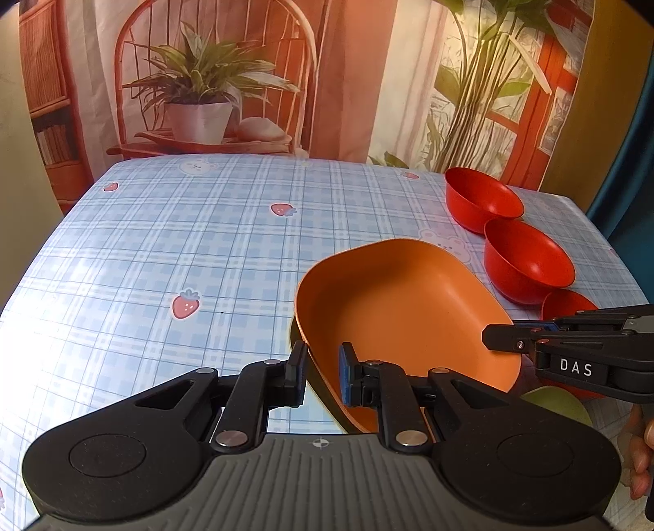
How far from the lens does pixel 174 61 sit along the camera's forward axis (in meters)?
0.411

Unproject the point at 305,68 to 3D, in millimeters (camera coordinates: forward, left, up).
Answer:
(437, 24, 351)

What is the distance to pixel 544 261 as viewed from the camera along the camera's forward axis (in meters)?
0.290

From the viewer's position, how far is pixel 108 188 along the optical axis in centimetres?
36.4

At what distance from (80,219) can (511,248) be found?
554 millimetres

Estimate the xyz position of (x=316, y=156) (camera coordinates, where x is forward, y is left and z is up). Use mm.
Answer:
(574, 8, 232)

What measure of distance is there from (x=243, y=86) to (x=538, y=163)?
0.611 m

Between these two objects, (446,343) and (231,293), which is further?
(231,293)

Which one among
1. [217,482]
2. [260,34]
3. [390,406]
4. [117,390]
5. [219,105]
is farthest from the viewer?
[219,105]

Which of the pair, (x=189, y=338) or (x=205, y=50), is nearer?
(x=189, y=338)

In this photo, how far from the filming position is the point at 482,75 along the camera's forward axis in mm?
402

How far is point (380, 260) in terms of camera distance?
0.229 metres

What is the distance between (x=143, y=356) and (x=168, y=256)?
0.113m

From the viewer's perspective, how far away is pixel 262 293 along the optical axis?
0.263 metres

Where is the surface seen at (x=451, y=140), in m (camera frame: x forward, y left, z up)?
(0.515, -0.255, 0.260)

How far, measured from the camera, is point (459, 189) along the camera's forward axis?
0.384m

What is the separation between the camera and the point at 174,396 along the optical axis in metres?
0.077

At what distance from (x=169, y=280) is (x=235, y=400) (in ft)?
0.734

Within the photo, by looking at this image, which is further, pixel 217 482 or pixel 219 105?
pixel 219 105

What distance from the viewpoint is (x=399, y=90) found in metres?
0.458

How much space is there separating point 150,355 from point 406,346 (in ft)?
0.642

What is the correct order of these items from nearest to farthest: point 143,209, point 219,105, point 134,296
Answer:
point 134,296 < point 143,209 < point 219,105

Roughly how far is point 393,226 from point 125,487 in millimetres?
349
